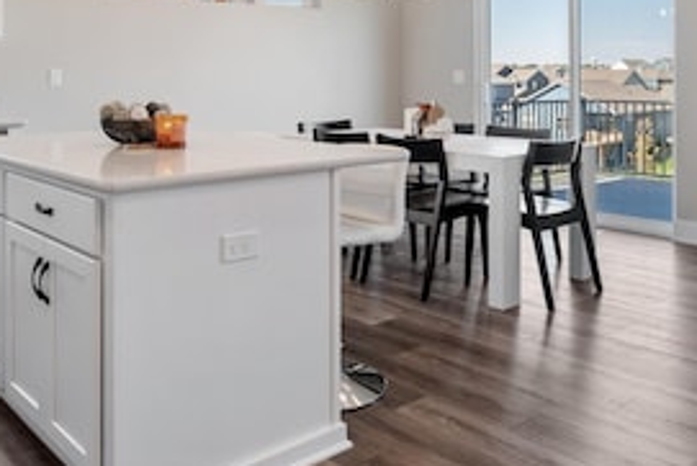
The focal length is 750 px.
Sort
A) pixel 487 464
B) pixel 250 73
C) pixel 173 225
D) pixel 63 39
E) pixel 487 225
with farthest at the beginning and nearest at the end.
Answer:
1. pixel 250 73
2. pixel 63 39
3. pixel 487 225
4. pixel 487 464
5. pixel 173 225

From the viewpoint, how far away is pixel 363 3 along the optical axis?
6711 millimetres

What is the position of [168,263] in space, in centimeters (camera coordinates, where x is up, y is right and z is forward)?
(-7, -46, 200)

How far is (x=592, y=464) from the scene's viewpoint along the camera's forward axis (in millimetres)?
2361

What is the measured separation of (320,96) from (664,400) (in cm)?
439

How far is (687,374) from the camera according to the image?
3.00 m

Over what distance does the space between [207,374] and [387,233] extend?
0.97 meters

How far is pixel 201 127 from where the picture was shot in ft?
19.1

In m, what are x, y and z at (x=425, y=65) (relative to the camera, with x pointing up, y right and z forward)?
(1.61, 0.74, 6.91)

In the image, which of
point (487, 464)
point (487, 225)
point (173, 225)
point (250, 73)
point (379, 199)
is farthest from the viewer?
point (250, 73)

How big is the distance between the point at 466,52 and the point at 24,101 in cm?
369

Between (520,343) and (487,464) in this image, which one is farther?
(520,343)

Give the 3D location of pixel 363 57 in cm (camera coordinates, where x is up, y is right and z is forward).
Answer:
(166, 15, 680)

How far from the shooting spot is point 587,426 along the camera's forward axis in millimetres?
2607

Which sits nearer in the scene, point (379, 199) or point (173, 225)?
point (173, 225)

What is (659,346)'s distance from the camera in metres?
3.32

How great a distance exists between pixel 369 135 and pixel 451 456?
2249mm

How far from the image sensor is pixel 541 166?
388cm

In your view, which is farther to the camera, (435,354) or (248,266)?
(435,354)

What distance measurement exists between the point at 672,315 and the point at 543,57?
304 centimetres

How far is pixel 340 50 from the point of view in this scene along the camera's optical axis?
21.7 feet

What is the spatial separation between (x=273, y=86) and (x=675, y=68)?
3170 mm

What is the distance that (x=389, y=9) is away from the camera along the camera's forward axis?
6.95 m
